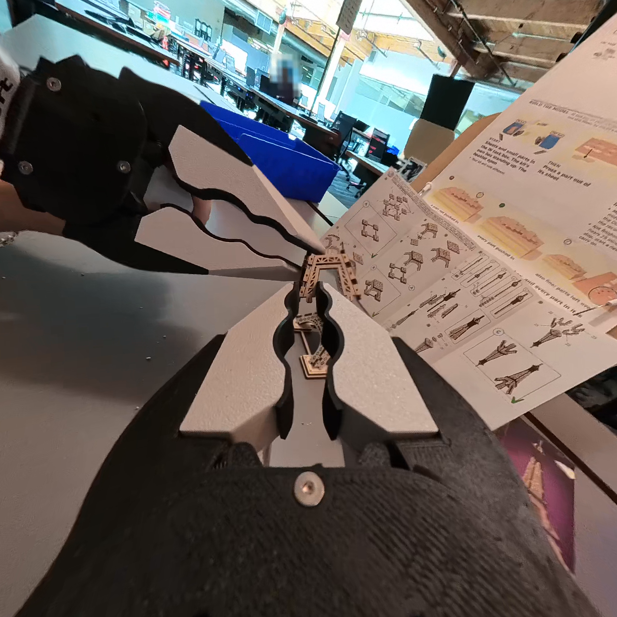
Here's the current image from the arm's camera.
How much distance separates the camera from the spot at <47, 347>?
6.9 inches
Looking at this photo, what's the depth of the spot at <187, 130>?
5.2 inches
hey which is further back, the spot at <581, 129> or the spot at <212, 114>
the spot at <212, 114>
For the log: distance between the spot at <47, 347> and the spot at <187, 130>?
6.7 inches
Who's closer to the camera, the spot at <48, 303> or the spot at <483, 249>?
the spot at <48, 303>
